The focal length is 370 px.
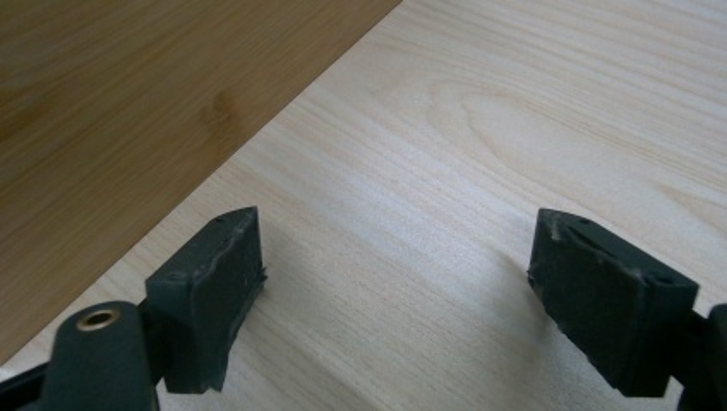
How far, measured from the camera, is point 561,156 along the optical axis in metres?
0.12

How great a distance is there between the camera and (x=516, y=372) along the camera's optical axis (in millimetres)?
90

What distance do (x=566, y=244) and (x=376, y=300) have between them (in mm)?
49

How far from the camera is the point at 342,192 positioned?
11.7cm

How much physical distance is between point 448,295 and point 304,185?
5.5cm

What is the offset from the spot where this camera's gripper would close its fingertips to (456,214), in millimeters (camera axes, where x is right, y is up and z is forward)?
(20, 4, 1)

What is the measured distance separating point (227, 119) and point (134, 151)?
0.096 ft

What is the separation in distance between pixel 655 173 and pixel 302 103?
0.12 m

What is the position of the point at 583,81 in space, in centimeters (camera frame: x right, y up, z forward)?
(8.5, 4.7, 14.1)

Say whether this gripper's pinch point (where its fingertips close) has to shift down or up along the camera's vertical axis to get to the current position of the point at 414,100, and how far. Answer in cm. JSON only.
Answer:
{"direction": "up", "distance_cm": 4.5}

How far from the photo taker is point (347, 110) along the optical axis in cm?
13.4

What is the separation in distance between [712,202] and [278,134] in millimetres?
139

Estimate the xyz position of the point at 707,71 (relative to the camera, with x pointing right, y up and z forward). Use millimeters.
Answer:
(133, 52, 143)

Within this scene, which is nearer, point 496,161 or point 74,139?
point 74,139

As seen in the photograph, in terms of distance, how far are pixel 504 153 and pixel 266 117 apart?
82 mm

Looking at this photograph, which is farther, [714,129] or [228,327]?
[714,129]

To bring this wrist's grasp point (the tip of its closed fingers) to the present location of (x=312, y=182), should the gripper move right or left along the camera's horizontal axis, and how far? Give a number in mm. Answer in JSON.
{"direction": "left", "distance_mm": 25}

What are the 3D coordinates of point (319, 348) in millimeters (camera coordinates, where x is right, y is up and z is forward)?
(-11, -36, 94)

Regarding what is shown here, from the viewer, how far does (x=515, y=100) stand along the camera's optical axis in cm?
13.7

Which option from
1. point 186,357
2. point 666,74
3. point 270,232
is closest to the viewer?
point 186,357

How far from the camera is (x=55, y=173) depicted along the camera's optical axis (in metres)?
0.08

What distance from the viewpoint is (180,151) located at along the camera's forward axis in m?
0.10

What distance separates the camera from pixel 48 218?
3.26 inches

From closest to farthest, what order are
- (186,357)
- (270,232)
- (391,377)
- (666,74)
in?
(186,357), (391,377), (270,232), (666,74)

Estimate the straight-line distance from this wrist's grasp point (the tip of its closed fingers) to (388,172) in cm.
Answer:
1.9

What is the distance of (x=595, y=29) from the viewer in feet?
0.52

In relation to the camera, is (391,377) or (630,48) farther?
(630,48)
